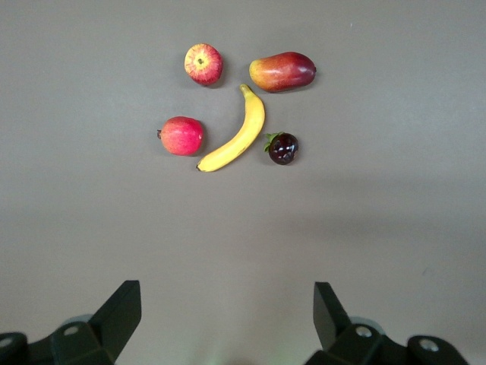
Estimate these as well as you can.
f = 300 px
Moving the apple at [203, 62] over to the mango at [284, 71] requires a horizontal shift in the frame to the right.
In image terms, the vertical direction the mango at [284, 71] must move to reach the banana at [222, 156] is down.
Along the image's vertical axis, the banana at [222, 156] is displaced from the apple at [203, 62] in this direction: down.
